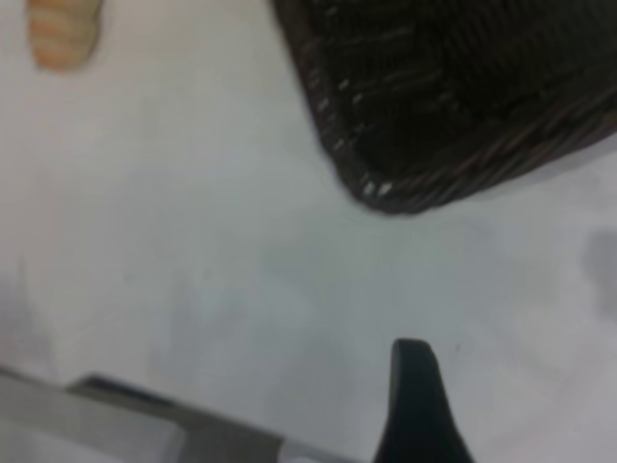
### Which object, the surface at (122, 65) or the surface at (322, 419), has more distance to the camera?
the surface at (122, 65)

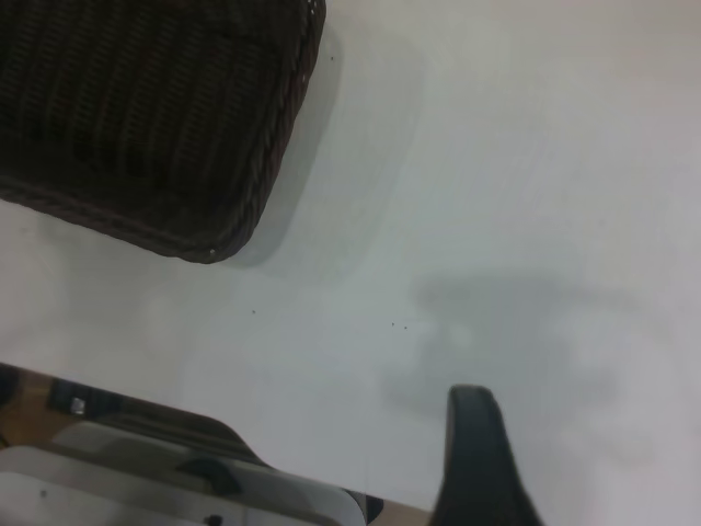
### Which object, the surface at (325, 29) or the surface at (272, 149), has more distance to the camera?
the surface at (325, 29)

